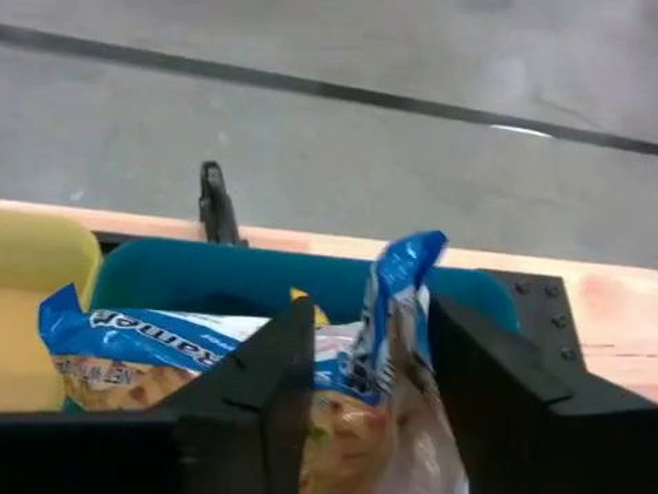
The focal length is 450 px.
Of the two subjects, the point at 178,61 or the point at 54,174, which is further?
the point at 178,61

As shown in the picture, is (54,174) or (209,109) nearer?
(54,174)

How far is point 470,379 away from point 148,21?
6.077 feet

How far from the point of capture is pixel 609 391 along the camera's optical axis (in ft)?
0.204

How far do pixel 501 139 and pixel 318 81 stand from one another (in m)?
0.727

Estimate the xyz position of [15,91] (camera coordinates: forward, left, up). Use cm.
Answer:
(134.4, 93.9, 46.7)

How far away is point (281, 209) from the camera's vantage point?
133.7cm

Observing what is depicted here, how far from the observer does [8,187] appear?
119.4 centimetres

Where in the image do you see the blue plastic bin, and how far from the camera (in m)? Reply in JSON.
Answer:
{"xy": [232, 280], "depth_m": 0.208}

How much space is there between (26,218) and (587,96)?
2.280 metres

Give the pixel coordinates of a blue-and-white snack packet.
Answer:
[399,309]

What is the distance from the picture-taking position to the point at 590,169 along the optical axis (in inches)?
67.65

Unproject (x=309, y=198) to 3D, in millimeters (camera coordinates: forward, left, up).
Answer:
(1376, 60, 150)

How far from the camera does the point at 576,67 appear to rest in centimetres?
204.3

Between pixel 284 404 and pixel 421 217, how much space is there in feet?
4.601

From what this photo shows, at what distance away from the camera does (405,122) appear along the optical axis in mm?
1623

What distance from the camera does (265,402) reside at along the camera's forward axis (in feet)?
0.199

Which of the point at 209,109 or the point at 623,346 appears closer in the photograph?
the point at 623,346

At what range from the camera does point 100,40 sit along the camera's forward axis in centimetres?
151.0
